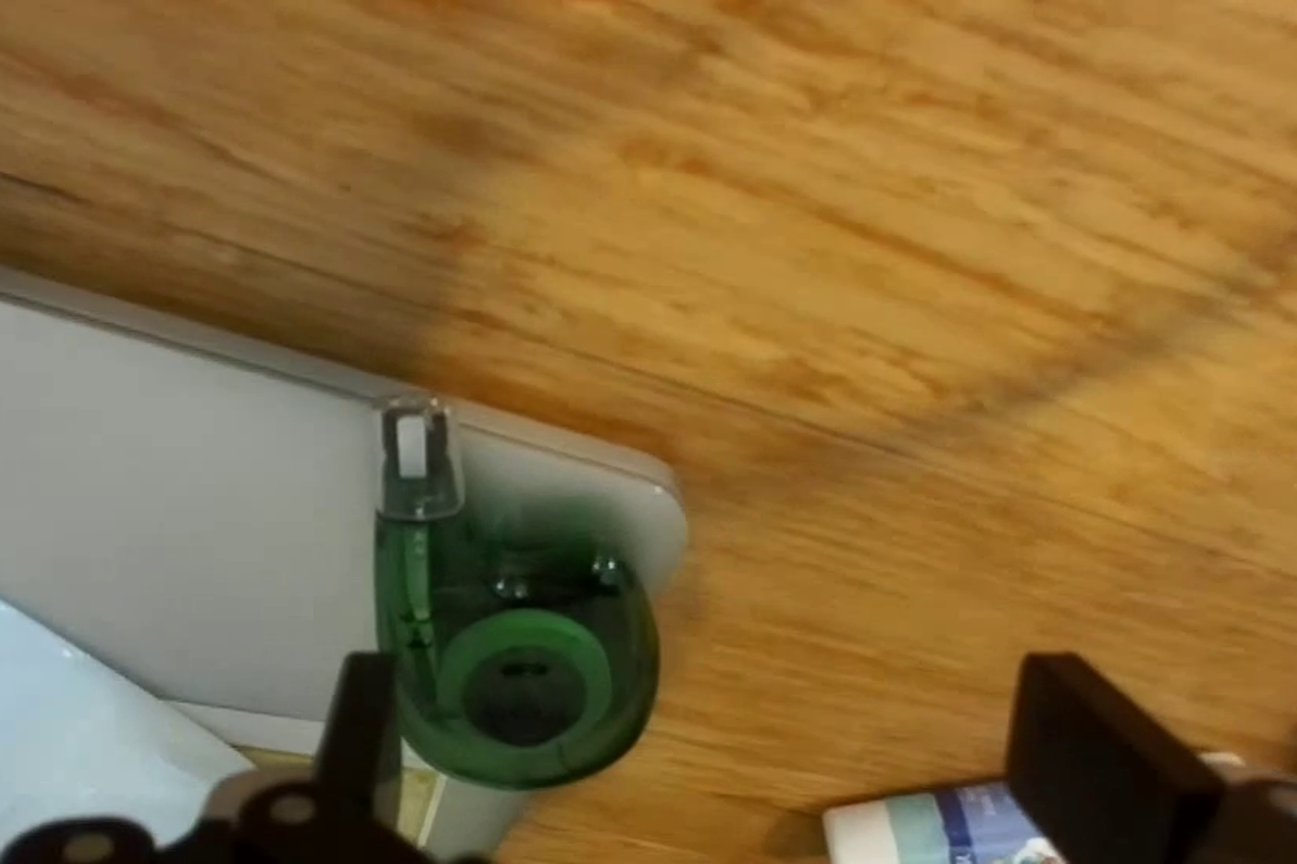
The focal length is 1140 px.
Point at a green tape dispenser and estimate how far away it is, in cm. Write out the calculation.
Position in the image: (518, 633)
Edge pixels: (376, 593), (646, 593)
Apparent size = 646 - 376 = 270 px
Real size ≈ 4.7 cm
Depth = focal length * real size / apparent size = 1140 * 4.7 / 270 = 19.8 cm
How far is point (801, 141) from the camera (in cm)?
17.1
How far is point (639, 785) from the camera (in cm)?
28.4
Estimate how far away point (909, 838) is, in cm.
26.8
